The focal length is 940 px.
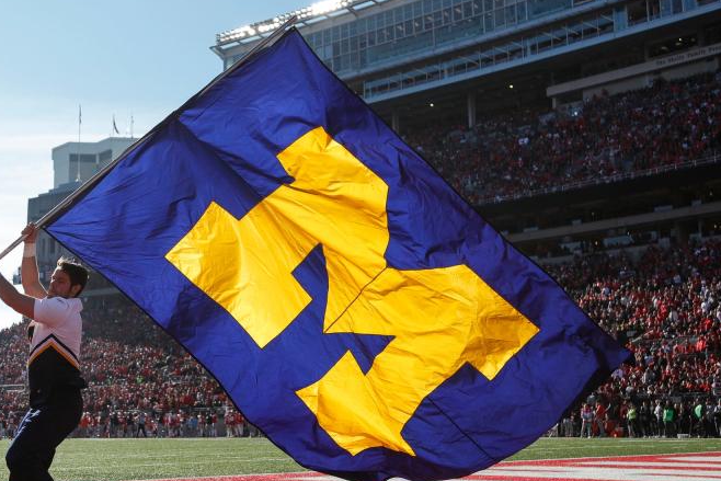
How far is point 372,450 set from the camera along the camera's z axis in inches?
254

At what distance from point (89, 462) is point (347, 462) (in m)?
13.1

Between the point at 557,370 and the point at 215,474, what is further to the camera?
the point at 215,474

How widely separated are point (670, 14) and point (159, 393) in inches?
1401

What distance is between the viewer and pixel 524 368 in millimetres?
6808

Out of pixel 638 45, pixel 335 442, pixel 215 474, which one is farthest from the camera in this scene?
pixel 638 45

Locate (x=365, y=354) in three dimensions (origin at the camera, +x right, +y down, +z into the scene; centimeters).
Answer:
(3, 81, 669)

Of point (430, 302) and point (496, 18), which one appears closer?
point (430, 302)

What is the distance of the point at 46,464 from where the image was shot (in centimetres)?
552

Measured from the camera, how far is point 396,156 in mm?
7121

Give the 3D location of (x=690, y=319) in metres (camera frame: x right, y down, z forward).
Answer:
(12.47, 2.98, 36.21)

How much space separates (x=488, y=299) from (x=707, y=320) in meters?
30.4

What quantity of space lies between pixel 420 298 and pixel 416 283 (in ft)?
0.38

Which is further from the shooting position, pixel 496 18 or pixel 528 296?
pixel 496 18

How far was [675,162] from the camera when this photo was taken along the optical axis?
154ft

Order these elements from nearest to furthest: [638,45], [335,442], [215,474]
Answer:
[335,442] → [215,474] → [638,45]

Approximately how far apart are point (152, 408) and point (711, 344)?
89.1 ft

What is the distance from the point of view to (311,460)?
622cm

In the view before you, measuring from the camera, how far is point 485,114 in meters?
69.3

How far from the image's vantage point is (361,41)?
230 ft

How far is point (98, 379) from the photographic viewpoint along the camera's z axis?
56.7 m

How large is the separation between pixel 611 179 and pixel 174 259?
147 feet

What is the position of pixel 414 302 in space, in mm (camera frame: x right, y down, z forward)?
(393, 455, 6883)
